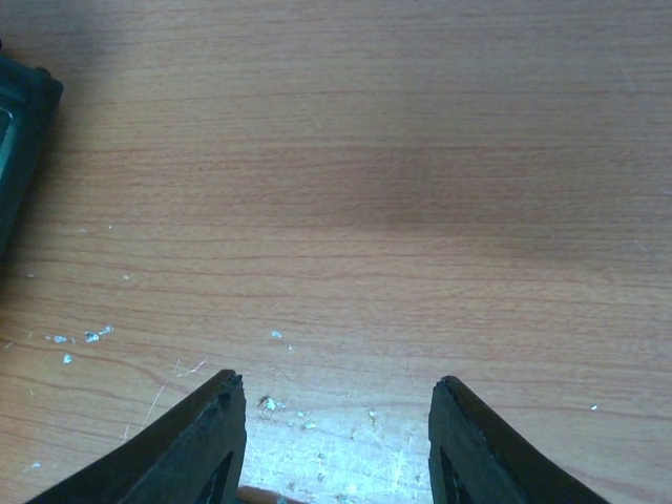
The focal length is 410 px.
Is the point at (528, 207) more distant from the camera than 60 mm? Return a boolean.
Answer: true
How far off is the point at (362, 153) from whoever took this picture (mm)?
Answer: Its depth is about 139 mm.
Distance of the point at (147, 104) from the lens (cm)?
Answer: Looks like 15.4 cm.
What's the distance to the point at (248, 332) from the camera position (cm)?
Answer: Its depth is about 15.5 cm.
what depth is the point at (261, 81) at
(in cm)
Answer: Estimated at 14.3 cm.
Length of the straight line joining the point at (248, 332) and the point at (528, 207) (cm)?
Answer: Looks like 10.7 cm.
